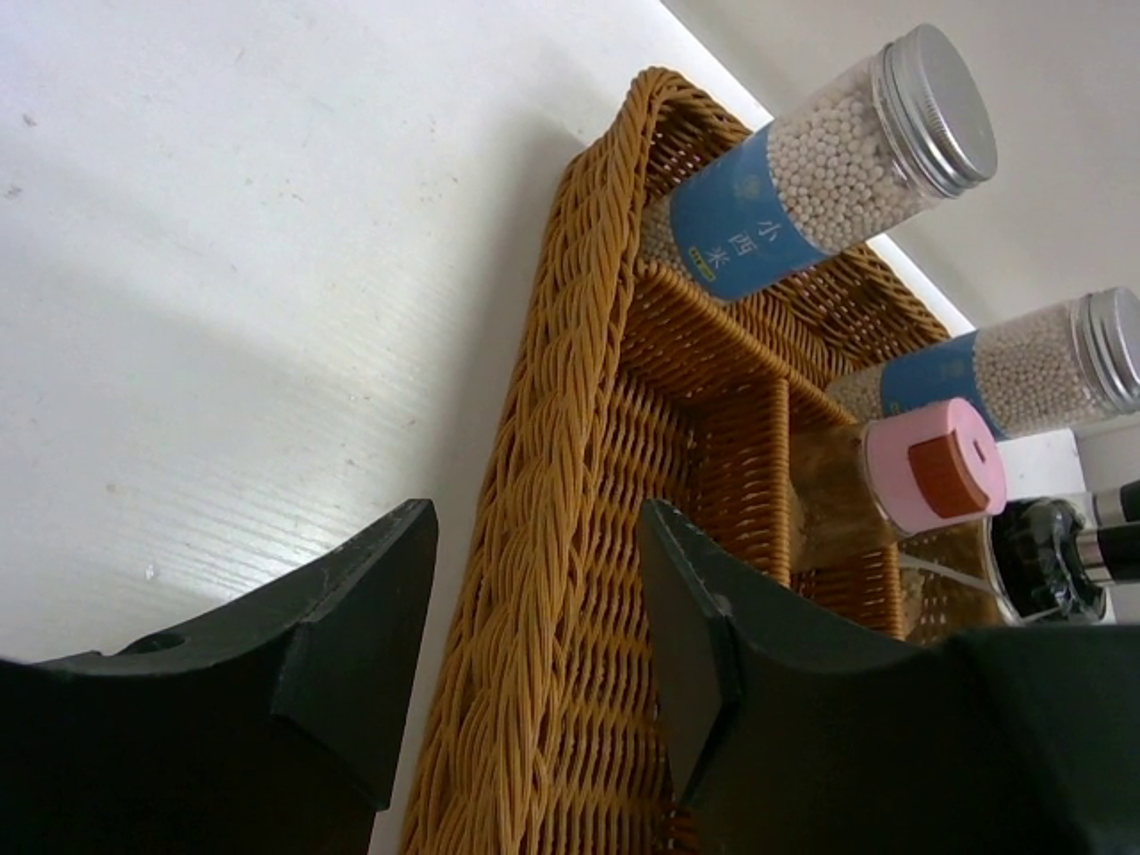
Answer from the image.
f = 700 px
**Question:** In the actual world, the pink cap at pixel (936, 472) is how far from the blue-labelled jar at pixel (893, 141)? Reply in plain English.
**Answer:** The Euclidean distance from the pink cap at pixel (936, 472) to the blue-labelled jar at pixel (893, 141) measures 0.118m.

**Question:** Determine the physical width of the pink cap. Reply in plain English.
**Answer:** The real-world width of the pink cap is close to 0.054m.

